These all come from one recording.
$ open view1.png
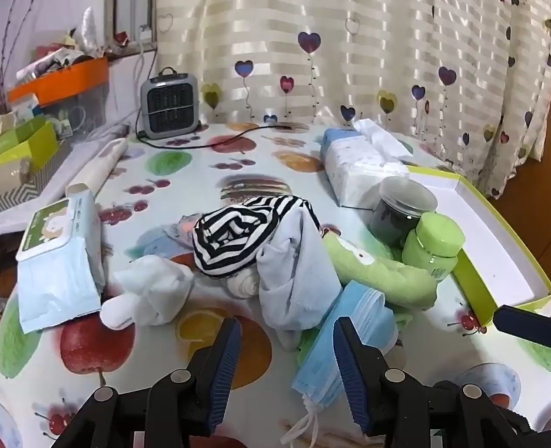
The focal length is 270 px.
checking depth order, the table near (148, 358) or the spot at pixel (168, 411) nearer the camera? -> the spot at pixel (168, 411)
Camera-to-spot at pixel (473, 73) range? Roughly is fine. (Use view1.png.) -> 61cm
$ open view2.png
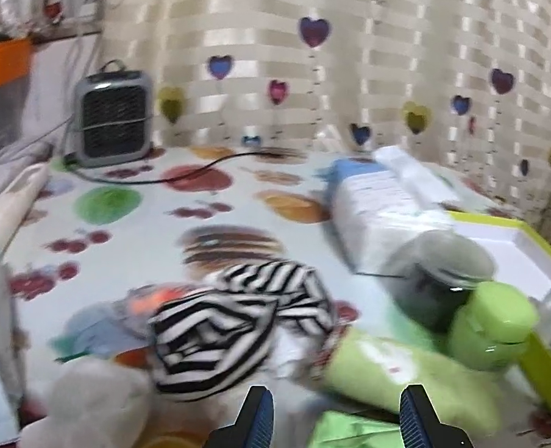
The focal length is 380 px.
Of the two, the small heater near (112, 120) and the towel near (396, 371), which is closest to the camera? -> the towel
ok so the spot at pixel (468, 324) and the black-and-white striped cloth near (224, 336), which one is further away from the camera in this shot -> the spot at pixel (468, 324)
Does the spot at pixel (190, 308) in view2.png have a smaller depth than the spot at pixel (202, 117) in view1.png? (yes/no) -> yes
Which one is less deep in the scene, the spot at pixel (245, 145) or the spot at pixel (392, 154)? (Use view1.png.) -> the spot at pixel (392, 154)
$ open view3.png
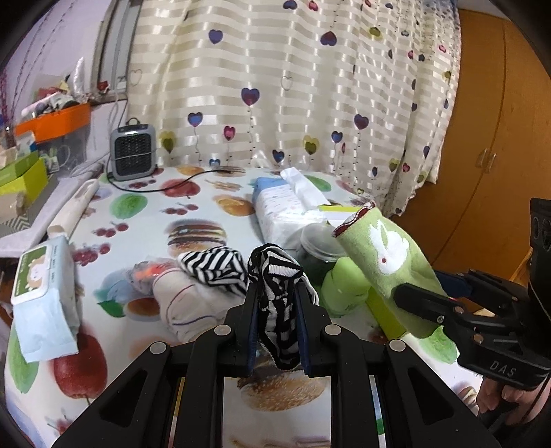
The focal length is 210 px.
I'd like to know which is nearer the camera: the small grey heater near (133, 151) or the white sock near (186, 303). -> the white sock
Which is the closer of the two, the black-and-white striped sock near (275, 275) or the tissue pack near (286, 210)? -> the black-and-white striped sock
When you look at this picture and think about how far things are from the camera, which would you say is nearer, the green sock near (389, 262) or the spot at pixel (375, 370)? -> the spot at pixel (375, 370)
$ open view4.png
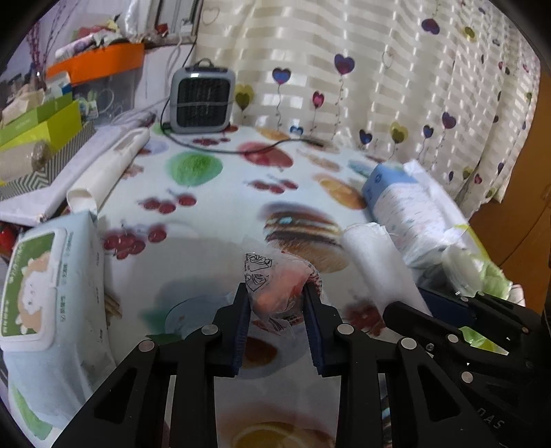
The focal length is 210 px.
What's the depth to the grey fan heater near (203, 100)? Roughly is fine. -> 31cm
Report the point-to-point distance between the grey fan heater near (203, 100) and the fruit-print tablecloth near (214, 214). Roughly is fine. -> 24cm
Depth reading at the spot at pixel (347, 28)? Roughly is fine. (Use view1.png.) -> 54cm
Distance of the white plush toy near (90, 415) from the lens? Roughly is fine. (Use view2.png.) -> 14cm
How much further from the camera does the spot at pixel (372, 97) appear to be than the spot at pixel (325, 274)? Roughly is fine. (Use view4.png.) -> 27cm
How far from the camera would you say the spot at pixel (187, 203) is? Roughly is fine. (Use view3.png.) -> 39cm
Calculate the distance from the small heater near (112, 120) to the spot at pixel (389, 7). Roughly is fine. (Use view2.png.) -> 53cm
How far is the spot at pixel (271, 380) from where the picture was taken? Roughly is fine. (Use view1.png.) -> 17cm
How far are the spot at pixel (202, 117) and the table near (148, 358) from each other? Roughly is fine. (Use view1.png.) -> 64cm
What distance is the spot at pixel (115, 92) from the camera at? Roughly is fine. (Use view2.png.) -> 47cm
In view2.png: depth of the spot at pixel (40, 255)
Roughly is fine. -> 31cm
